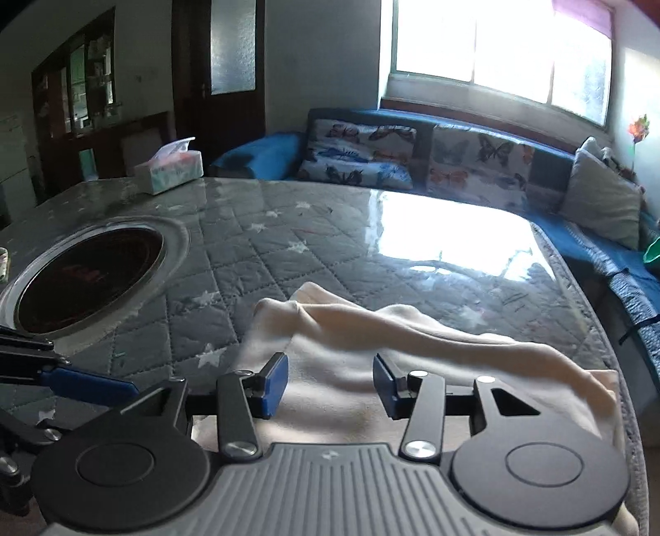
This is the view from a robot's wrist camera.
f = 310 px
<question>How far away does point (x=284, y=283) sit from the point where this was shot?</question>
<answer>approximately 0.28m</answer>
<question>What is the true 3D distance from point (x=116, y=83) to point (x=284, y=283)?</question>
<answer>approximately 3.21m</answer>
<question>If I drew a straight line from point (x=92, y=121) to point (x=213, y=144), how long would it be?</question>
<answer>approximately 1.19m</answer>
